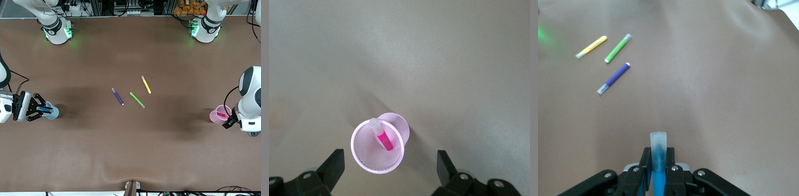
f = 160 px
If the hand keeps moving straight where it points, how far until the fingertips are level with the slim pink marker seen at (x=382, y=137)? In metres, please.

~0.103 meters.

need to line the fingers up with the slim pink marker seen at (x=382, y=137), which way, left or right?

Left.

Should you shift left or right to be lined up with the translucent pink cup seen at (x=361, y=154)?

Left.

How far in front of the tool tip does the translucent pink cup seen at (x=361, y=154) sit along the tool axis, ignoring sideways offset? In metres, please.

~0.109 meters.

